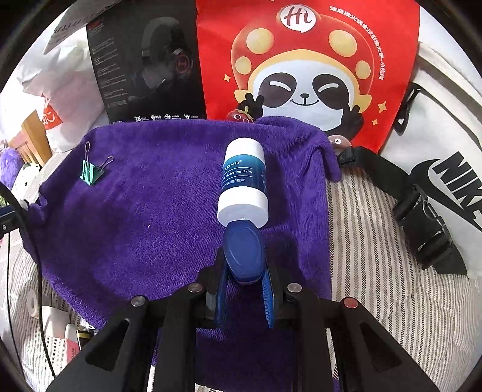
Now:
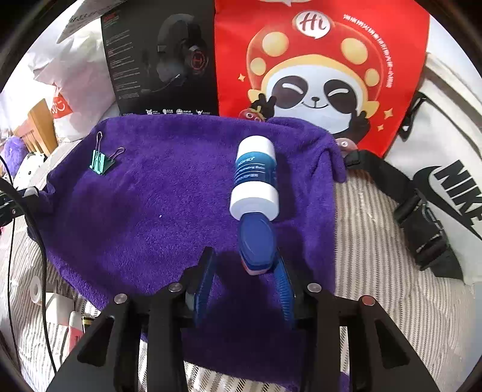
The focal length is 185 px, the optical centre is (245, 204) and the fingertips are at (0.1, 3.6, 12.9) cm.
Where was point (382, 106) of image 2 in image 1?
[375, 99]
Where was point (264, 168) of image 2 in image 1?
[252, 172]
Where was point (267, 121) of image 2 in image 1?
[255, 121]
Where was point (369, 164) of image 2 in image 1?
[364, 161]
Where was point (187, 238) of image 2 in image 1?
[176, 248]
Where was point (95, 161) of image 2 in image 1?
[84, 171]
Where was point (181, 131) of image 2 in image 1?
[168, 137]
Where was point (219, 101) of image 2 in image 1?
[206, 103]
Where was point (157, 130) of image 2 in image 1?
[145, 137]
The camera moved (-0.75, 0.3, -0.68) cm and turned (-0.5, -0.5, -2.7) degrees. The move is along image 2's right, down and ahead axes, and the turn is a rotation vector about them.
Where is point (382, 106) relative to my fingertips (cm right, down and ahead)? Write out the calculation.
Match in image 1: (375, 99)
Lens distortion: too large to triangulate
Estimated depth: about 13.9 cm
Right of the camera: about 15.0 cm
Down from the camera: about -10.7 cm
Offset = (right, down, depth) - fingertips = (15.0, -10.7, 13.9) - (0.1, 3.6, 12.9) = (14.9, -14.3, 1.0) cm
Between the fingers? no
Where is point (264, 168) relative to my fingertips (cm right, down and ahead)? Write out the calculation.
Match in image 1: (252, 172)
Lens distortion: small
Without the rotation = (252, 172) rotated by (0.5, 0.5, 2.7) degrees = (255, 171)
Disparity in x = 255 - 264 = -9 px, too small to triangulate
Estimated depth: about 13.8 cm
Right of the camera = (x - centre x) * depth / focal length = (264 - 245) * 13.8 / 185 = 1.4 cm
Down from the camera = (y - centre y) * depth / focal length = (168 - 204) * 13.8 / 185 = -2.7 cm
Offset = (right, down, depth) - fingertips = (1.4, -2.7, 13.8) - (0.1, 3.6, 12.9) = (1.3, -6.3, 0.9) cm
Between the fingers? no
